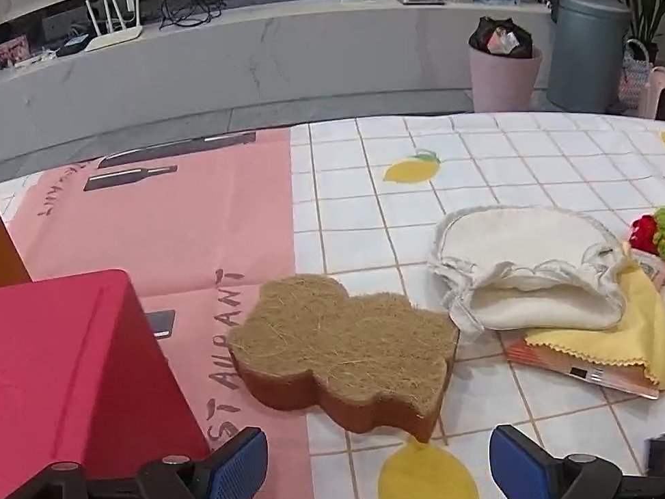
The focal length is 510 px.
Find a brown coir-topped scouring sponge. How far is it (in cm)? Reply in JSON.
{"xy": [346, 353], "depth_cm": 25.6}
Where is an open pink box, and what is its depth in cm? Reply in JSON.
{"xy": [1, 398], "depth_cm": 12.9}
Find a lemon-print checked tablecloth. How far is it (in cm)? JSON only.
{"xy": [513, 165], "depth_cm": 44.9}
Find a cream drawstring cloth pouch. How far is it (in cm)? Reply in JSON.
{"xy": [520, 274], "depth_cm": 27.9}
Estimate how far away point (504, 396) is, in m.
0.273
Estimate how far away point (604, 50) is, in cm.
134.2
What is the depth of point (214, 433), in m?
0.257
